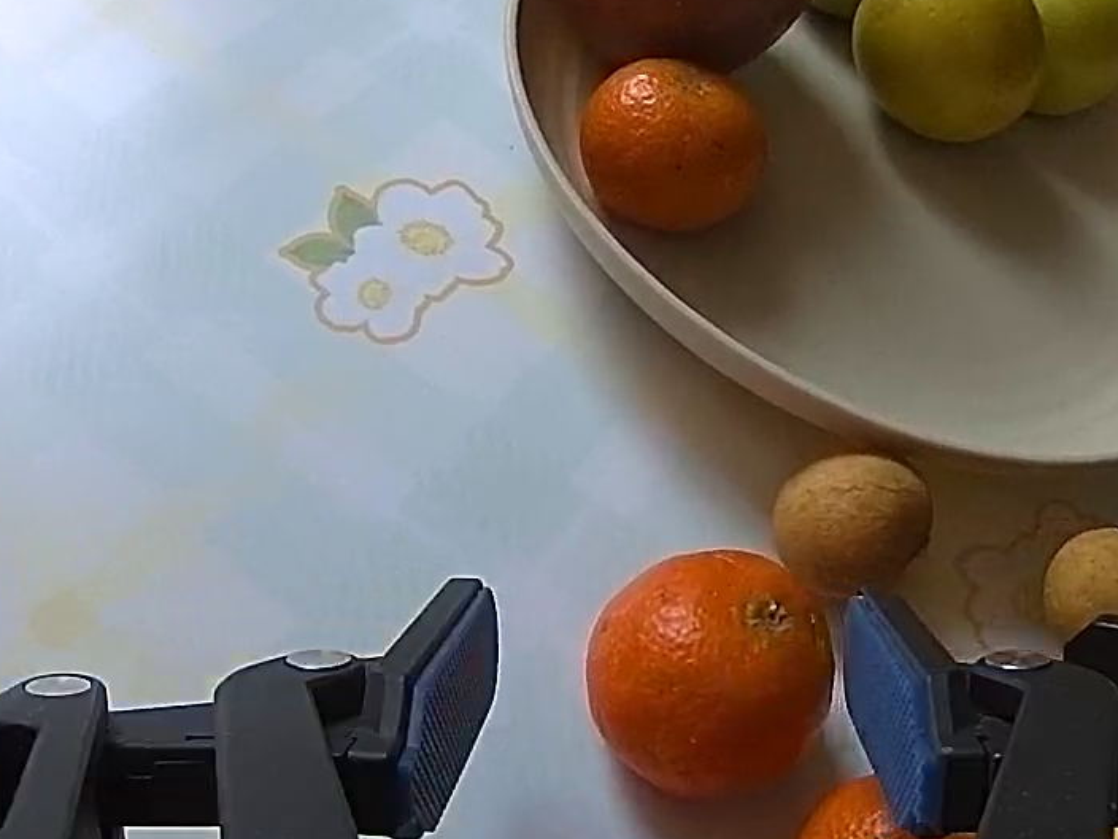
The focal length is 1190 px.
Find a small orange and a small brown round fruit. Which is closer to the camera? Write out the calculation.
Small orange: at (674, 137), depth ≈ 23.0 cm
Small brown round fruit: at (850, 517), depth ≈ 19.9 cm
Comparison: 19.9 < 23.0
Answer: small brown round fruit
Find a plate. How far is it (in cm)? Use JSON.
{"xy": [1053, 288], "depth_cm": 27.5}
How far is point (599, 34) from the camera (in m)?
0.251
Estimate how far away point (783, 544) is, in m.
0.203
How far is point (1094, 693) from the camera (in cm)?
9.9
